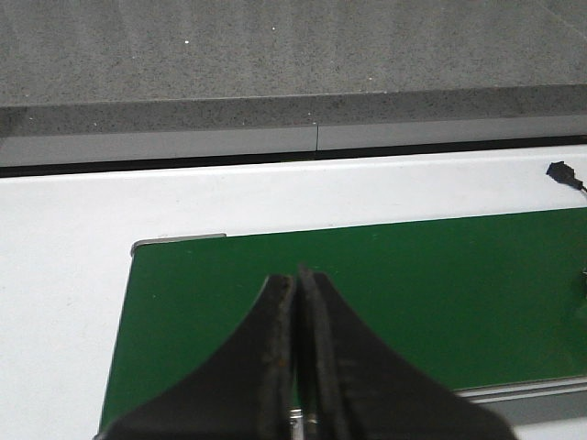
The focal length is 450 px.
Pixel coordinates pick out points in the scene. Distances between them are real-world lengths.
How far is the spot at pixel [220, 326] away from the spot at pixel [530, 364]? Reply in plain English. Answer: Somewhere around 8.3 inches.
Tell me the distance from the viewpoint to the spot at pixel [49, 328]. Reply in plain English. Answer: Looks like 15.7 inches.
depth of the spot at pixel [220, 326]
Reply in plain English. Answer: I'd say 12.8 inches.
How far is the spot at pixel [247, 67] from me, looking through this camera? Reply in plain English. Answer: 22.0 inches or so.
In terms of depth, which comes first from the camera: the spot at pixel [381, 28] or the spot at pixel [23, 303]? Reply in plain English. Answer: The spot at pixel [23, 303], by the look of it.
